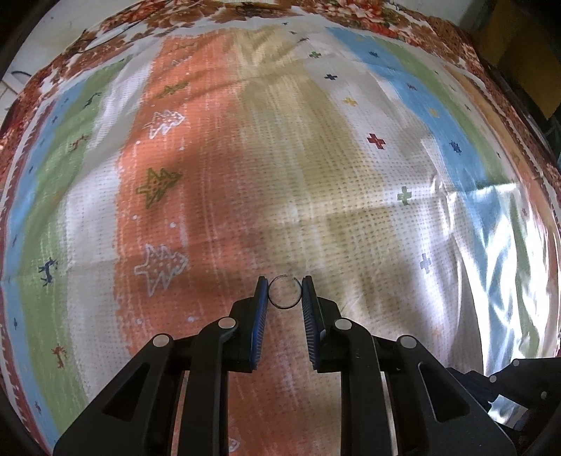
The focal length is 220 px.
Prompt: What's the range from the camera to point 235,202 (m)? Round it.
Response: Depth: 0.14 meters.

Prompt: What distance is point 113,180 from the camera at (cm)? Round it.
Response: Its depth is about 14 centimeters.

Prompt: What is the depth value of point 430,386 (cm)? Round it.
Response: 4 centimeters or so.

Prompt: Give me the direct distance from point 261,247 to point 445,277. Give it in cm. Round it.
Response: Somewhere around 15 centimeters.

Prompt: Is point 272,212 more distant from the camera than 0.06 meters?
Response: Yep.

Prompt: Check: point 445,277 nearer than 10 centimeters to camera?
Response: Nope.

